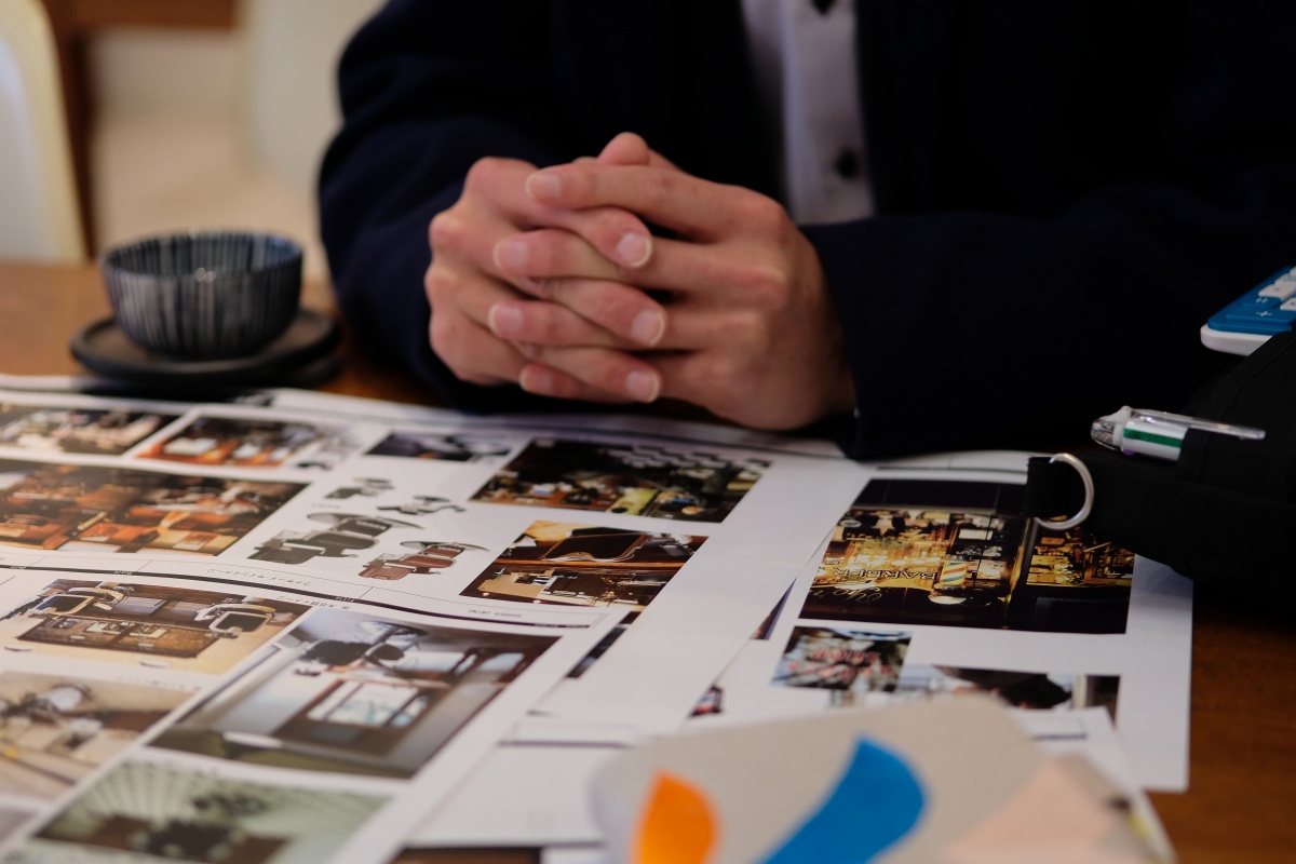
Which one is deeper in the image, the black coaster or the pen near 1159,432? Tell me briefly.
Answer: I'd go with the black coaster.
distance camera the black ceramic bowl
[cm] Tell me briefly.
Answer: Close to 87.5 centimeters.
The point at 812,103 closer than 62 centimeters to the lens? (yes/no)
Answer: No
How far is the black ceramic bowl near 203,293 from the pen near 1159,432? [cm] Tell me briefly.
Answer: Close to 44.8 centimeters.
